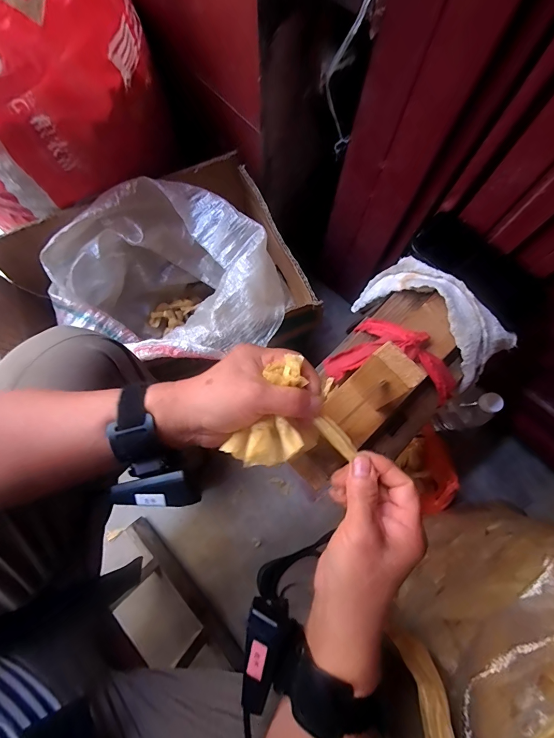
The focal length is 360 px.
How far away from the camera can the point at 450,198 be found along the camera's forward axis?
0.44 m

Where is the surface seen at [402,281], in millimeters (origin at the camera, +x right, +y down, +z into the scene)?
(150, -105, 427)

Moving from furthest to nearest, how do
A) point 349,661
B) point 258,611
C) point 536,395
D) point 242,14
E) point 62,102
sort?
point 536,395 > point 242,14 > point 62,102 > point 258,611 > point 349,661

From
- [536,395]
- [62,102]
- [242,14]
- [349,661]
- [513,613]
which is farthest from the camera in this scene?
[536,395]

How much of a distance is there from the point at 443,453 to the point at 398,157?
50.4 centimetres

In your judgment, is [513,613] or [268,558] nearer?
[513,613]

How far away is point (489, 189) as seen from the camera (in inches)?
15.77

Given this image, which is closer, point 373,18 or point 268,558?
point 373,18

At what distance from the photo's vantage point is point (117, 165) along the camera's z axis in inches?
20.53

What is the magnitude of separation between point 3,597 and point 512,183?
638 millimetres

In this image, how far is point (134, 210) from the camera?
53.3 centimetres

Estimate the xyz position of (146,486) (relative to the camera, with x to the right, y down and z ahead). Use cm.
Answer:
(-10.5, 9.5, 28.7)

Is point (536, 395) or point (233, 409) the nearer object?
point (233, 409)

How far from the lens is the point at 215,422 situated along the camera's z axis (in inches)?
10.85

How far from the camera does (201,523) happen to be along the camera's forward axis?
0.69m

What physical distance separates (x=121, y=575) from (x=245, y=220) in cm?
48.1

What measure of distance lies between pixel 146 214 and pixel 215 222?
10.9cm

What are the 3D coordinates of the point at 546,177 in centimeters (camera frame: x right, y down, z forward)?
(26.7, -18.9, 35.2)

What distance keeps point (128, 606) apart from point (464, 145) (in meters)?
0.85

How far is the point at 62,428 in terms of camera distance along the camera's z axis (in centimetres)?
26.2

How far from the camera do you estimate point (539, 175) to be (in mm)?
355

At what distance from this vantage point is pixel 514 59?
29.8 cm

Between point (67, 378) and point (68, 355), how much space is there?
0.072ft
